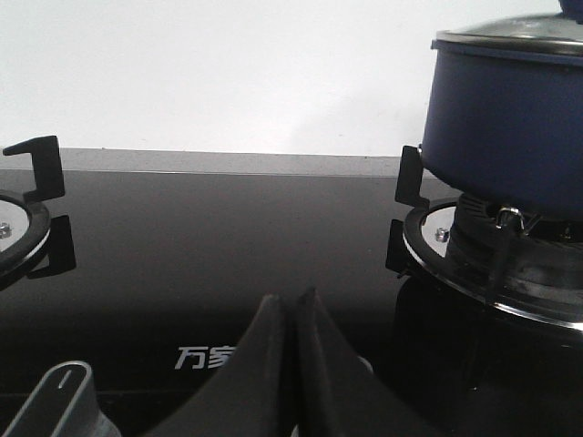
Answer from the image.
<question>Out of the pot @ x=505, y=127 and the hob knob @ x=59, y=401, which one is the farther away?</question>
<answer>pot</answer>
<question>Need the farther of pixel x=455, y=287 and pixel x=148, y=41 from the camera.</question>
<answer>pixel x=148, y=41</answer>
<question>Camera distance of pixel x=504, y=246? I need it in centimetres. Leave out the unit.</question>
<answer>26.5</answer>
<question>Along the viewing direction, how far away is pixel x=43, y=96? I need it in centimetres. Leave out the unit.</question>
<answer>51.3</answer>
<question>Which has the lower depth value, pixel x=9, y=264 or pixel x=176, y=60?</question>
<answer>pixel x=9, y=264</answer>
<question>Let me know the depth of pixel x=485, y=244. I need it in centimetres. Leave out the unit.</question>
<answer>28.8</answer>
